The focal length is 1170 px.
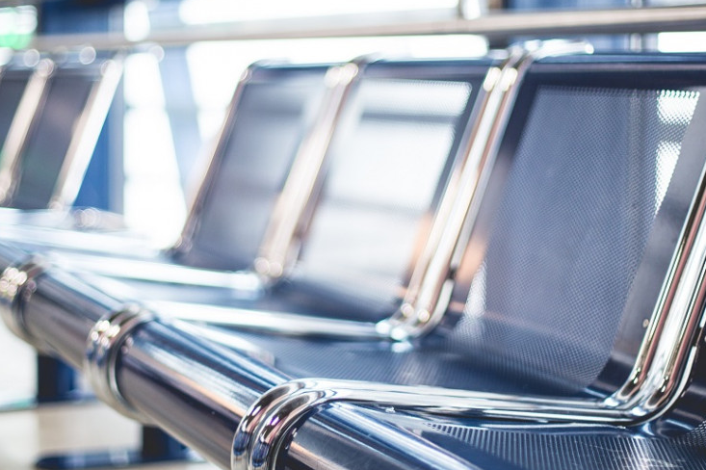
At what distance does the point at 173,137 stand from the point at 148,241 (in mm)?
2800

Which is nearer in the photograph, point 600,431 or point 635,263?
point 600,431

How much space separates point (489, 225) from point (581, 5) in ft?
2.53

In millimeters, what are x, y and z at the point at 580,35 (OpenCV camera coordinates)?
(402, -353, 2067)

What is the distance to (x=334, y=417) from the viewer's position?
3.74 feet

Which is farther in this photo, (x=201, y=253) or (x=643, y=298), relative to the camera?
(x=201, y=253)

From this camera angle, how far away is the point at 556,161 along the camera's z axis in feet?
5.63

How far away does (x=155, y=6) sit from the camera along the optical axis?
4.54 metres

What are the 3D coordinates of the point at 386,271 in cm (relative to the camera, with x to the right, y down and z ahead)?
(6, 6, 202)

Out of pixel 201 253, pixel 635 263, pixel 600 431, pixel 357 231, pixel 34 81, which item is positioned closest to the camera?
pixel 600 431

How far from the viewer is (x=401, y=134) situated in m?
2.11

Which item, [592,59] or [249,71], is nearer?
[592,59]

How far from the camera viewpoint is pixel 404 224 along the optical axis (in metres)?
2.02

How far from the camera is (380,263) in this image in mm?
2041

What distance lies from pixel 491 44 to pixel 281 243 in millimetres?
586

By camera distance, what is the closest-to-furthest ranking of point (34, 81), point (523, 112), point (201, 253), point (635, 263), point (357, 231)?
point (635, 263) < point (523, 112) < point (357, 231) < point (201, 253) < point (34, 81)

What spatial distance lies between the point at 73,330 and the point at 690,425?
92 cm

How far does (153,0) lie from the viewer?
442 cm

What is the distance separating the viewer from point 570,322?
1581mm

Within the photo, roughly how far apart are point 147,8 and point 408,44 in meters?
1.70

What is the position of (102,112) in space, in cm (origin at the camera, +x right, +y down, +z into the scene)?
(-80, -39, 373)

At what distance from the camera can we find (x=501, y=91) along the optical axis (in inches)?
73.1

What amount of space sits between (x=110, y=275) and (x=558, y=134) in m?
0.91
